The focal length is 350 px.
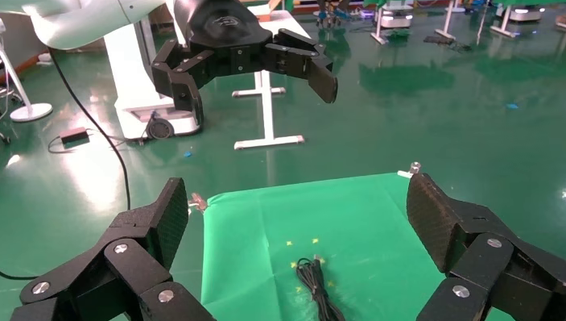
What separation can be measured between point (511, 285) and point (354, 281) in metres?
0.629

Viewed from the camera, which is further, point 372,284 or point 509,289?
point 372,284

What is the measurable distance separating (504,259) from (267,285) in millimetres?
627

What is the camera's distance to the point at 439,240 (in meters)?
0.124

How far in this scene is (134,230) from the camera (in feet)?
0.356

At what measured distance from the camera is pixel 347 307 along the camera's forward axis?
638 mm

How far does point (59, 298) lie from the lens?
0.271 ft

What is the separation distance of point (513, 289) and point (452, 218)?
2.7 cm

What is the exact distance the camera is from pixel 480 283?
0.084m

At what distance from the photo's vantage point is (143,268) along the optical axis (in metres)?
0.091

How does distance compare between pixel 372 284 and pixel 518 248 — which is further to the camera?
pixel 372 284

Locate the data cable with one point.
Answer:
(317, 289)

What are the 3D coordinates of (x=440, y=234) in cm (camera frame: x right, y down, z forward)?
(5.5, 2.6, 12.3)

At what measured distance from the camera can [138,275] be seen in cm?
8.9

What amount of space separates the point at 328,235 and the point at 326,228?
2.3 centimetres

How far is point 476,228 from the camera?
10.9 centimetres

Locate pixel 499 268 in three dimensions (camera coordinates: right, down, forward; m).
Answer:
(0.055, 0.028, 0.090)

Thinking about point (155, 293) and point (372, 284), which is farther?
point (372, 284)
